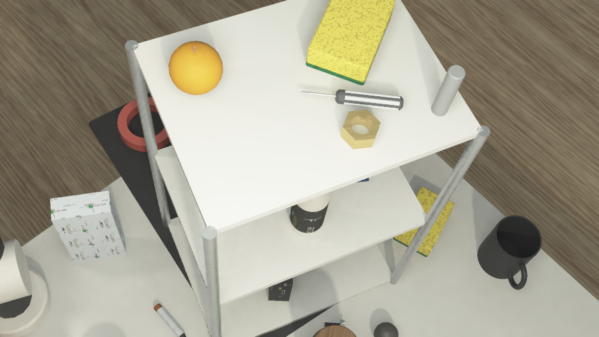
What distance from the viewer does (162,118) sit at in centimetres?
81.2

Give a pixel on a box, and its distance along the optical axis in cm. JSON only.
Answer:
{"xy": [88, 226], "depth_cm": 115.3}

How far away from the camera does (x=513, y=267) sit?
1276mm

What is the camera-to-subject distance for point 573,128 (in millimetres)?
2421

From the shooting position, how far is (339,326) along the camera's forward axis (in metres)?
1.114

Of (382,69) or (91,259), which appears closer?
(382,69)

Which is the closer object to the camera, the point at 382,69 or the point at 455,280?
the point at 382,69

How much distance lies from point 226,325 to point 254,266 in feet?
0.868

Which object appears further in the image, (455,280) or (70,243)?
(455,280)

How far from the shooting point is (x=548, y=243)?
7.258ft

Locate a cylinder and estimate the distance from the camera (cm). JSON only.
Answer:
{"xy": [448, 90], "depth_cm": 79.7}

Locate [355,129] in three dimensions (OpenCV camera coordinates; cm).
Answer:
(6.5, -4.5, 82.7)

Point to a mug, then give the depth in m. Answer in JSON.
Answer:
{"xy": [513, 242], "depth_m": 1.354}

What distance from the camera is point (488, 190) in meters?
2.281

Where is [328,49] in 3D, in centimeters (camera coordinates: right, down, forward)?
(3.4, -13.9, 83.4)

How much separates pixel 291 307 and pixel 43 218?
44.68 inches

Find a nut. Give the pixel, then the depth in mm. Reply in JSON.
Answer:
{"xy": [362, 120], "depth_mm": 821}

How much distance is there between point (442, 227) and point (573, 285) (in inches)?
10.60

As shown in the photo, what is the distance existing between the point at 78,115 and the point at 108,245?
45.42 inches

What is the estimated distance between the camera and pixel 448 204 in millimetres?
1351

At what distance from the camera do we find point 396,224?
106.3 cm
